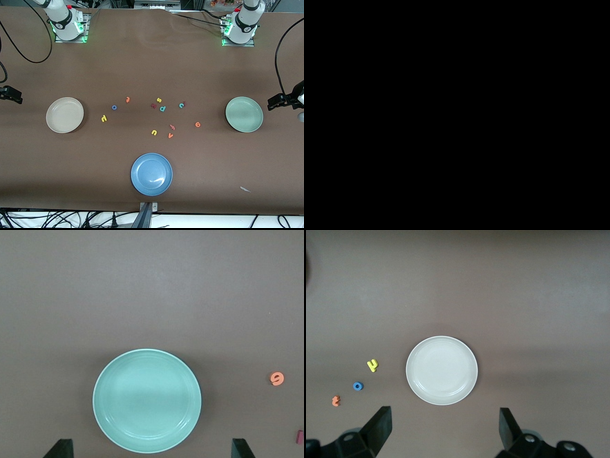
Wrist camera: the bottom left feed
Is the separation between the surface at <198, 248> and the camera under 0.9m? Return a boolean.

True

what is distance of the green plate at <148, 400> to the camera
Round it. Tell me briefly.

0.51m or so.

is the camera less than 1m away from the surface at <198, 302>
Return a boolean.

True

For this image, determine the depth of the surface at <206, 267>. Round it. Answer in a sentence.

The camera is 0.48m from the surface at <206, 267>.

